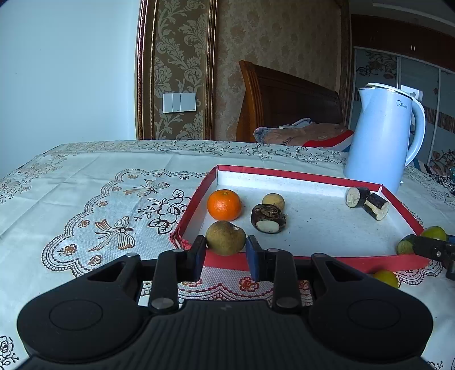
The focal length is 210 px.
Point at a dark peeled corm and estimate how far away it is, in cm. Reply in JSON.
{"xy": [376, 206], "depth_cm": 26.8}
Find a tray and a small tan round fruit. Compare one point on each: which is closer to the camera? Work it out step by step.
Tray: at (321, 222), depth ≈ 27.1 cm
Small tan round fruit: at (225, 238), depth ≈ 14.8 cm
Compare the depths: 14.8 < 27.1
Answer: small tan round fruit
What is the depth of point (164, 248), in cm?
21.9
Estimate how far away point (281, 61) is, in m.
1.38
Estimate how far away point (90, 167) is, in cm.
41.0
